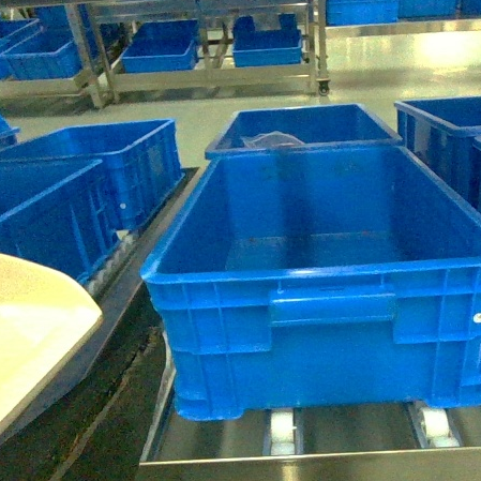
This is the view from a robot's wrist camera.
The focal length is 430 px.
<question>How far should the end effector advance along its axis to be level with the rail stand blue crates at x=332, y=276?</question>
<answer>0.203 meters</answer>
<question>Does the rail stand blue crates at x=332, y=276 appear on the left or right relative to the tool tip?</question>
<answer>right</answer>
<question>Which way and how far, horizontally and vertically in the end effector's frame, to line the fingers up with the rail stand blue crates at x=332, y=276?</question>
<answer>0.019 meters to the right, then 0.132 meters down</answer>
